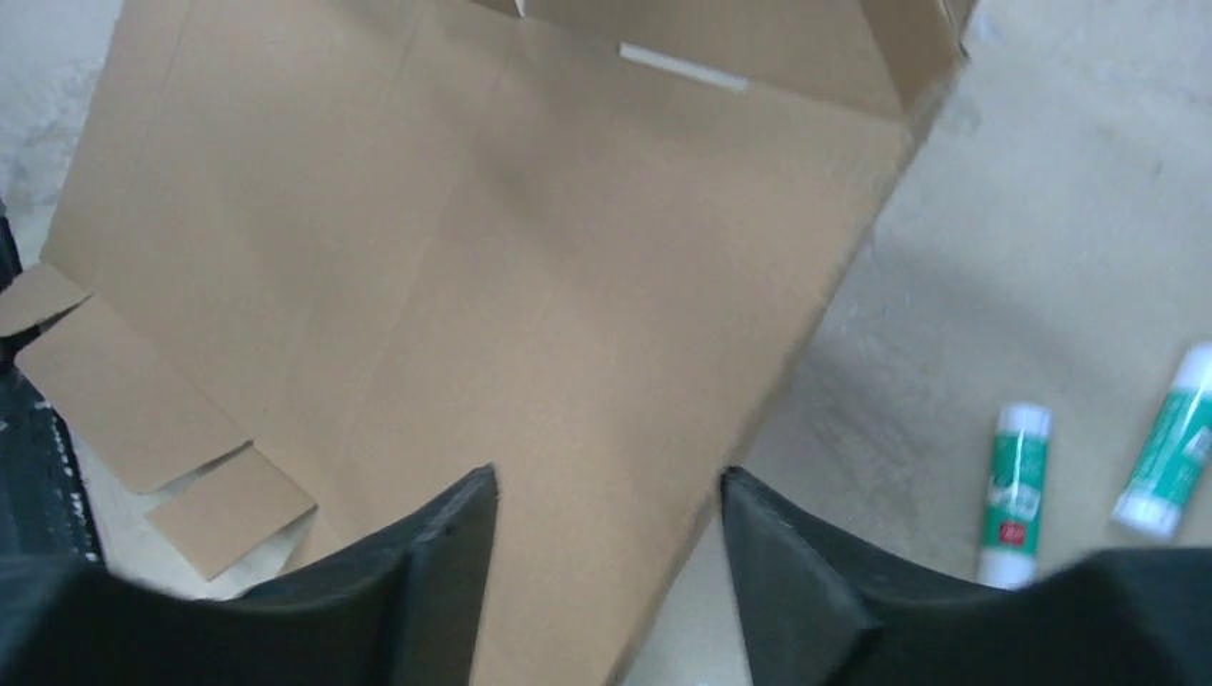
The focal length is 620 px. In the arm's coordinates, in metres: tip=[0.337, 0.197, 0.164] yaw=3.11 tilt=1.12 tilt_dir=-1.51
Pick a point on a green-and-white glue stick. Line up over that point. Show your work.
Green-and-white glue stick: at (1016, 493)
Going straight down, the gripper lands at: (649, 483)
Offset right in the picture ≈ 0.138 m
Offset up in the picture ≈ -0.002 m
Picture right, in the arm's axes = (cos(yaw), sin(yaw)) = (cos(3.11), sin(3.11)) = (-1.000, 0.032)
Picture up, in the arm's axes = (-sin(yaw), cos(yaw)) = (-0.032, -1.000)
Move = offset right · picture right + offset up · picture up = 0.138 · (-1.000, 0.032) + (-0.002) · (-0.032, -1.000) = (-0.138, 0.006) m
New position = tip + move = (0.337, 0.197) + (-0.138, 0.006) = (0.199, 0.203) m
Length of the move = √((-0.138)² + 0.006²) = 0.138 m
Lined up to begin with (within 0.02 m)? 0.138 ≥ 0.02, so no
